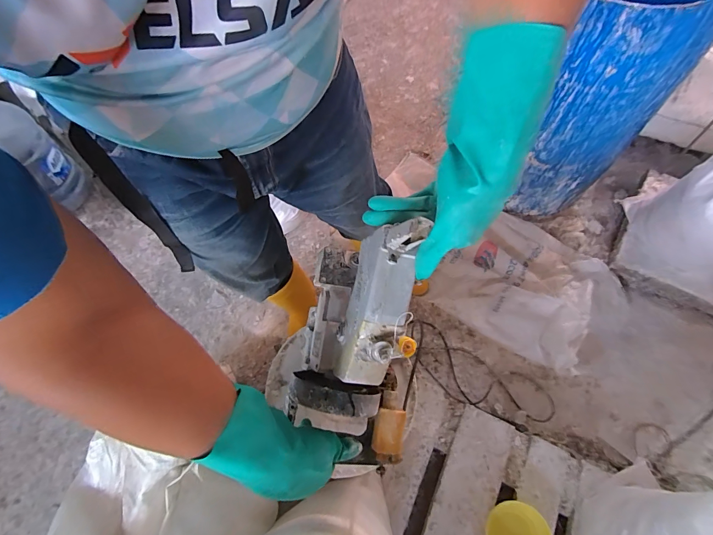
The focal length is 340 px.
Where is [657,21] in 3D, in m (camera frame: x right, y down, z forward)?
(0.630, -0.516, 0.714)

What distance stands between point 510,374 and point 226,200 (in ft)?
3.478

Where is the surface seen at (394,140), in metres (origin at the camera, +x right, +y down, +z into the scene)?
(0.180, -0.598, 1.605)

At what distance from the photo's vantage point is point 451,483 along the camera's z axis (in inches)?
34.85

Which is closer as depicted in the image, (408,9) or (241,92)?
(241,92)

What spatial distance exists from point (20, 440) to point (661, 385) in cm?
206.9

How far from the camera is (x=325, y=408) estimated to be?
435mm

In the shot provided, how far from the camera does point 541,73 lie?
0.884ft

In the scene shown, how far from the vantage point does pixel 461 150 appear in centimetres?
31.2

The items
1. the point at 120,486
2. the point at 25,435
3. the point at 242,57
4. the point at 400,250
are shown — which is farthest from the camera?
the point at 25,435

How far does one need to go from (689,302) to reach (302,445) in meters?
1.426

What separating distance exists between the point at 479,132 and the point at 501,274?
1.061 metres

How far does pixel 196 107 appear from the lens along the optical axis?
0.275 metres

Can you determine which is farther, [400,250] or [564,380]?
[564,380]

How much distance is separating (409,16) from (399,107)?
783 millimetres

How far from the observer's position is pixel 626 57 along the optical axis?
2.541 ft

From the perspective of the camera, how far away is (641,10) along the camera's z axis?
2.318 feet

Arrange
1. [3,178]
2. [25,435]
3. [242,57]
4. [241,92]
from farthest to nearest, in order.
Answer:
[25,435], [241,92], [242,57], [3,178]

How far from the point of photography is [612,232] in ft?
4.478

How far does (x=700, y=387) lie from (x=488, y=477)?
846 millimetres

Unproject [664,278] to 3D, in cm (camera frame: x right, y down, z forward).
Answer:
(103.2, 3.6, 114.1)

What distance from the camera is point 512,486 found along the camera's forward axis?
90.1cm

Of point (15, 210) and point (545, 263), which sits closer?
point (15, 210)
